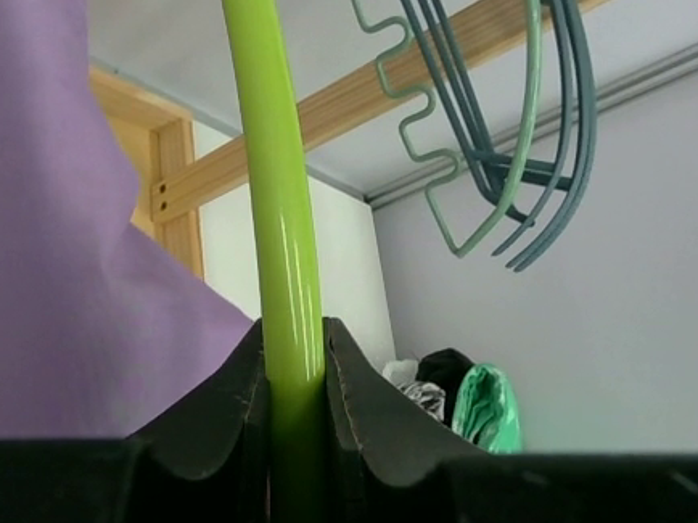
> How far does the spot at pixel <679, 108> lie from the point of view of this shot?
945 mm.
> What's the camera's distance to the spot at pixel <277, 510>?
101 mm.
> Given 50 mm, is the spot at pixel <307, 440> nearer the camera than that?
No.
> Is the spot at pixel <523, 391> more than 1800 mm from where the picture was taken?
No.
